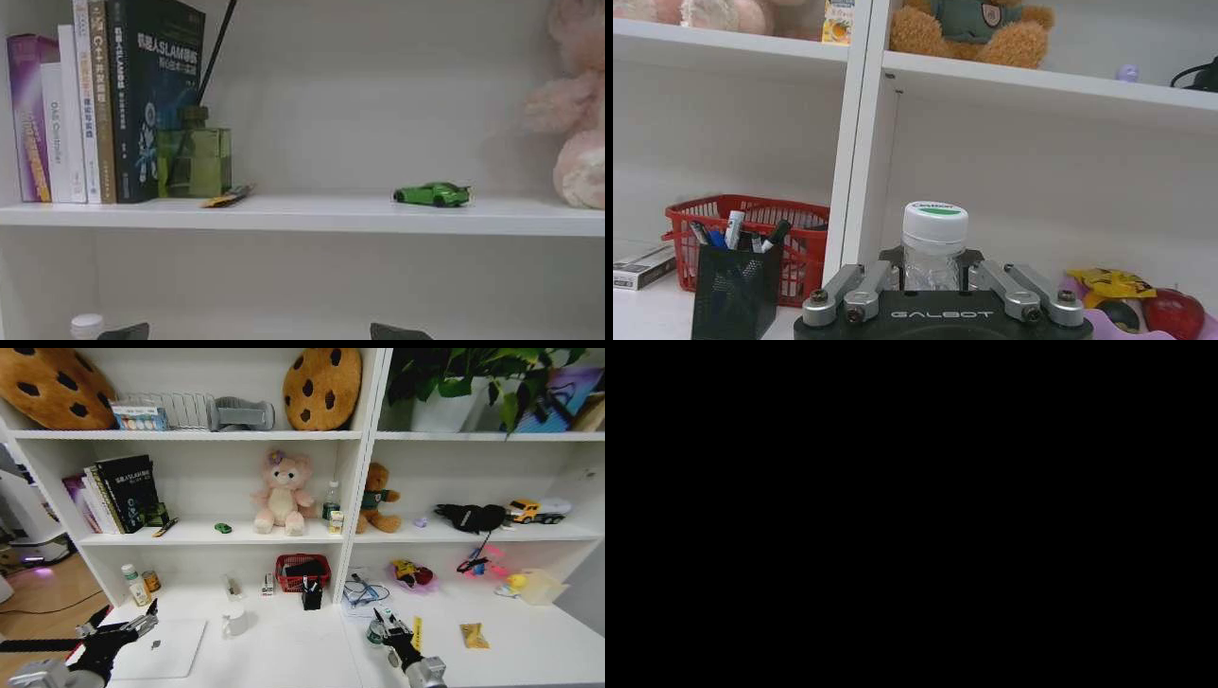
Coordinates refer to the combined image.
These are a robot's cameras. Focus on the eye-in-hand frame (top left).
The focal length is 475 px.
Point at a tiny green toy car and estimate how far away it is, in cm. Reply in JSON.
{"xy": [430, 193], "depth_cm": 50.4}
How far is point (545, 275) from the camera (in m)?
0.66
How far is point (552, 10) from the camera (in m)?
0.59
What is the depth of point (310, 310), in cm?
74.3
